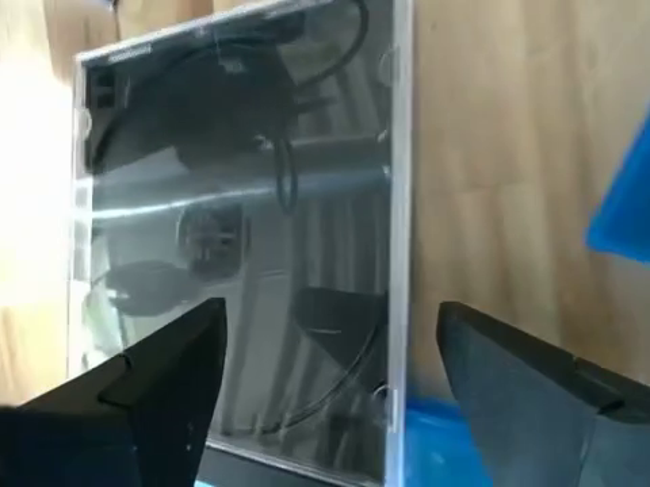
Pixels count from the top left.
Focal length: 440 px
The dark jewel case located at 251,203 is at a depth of 15 cm.
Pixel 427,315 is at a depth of 13 cm.
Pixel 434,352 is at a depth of 13 cm.
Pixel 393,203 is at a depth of 13 cm.
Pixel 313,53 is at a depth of 14 cm.
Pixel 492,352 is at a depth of 8 cm.
